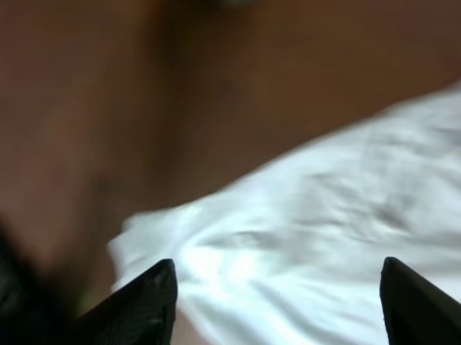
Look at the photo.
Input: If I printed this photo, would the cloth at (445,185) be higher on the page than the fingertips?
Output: yes
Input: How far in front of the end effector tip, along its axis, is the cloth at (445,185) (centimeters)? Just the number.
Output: 18.2
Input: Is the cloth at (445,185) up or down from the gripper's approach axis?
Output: down
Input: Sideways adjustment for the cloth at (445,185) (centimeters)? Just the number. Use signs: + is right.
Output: 15.2
